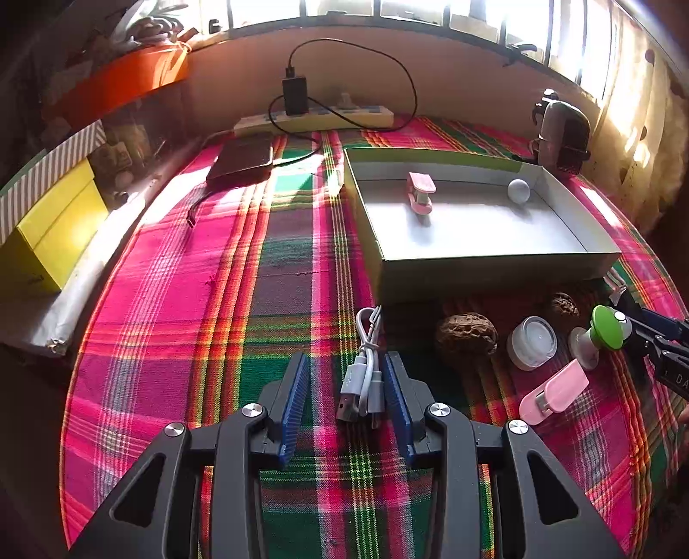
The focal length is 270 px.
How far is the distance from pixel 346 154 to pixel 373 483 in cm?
22.4

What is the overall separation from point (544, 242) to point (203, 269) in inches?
11.24

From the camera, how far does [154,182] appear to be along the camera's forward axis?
297 mm

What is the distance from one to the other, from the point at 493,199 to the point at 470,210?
0.046 m

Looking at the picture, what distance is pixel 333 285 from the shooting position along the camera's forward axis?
6.30 inches

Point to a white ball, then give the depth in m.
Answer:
(519, 190), 0.212 m

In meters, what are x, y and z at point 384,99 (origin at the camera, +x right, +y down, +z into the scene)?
(0.080, -0.386, 0.423)

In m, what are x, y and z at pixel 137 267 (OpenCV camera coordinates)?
(-0.176, -0.021, 0.174)

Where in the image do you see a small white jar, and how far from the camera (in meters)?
[532,341], 0.112 meters

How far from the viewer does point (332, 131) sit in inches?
13.78

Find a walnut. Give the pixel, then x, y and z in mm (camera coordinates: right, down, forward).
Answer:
[464, 336], at (53, 19, 108)

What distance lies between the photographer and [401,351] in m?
0.132

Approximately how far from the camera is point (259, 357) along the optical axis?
0.130m

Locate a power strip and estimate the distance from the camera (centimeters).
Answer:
(314, 119), 34.4 centimeters

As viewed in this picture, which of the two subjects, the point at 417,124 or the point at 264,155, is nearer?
the point at 264,155

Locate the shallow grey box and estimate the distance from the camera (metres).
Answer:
(487,275), 0.136 metres

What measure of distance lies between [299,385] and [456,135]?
0.467 metres

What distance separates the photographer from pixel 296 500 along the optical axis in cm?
8.6

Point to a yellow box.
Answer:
[47,232]

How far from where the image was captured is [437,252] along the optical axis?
175 millimetres

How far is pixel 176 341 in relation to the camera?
5.27 inches

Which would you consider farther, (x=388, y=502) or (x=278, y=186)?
(x=278, y=186)

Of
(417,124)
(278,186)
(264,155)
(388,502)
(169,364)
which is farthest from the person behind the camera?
(417,124)
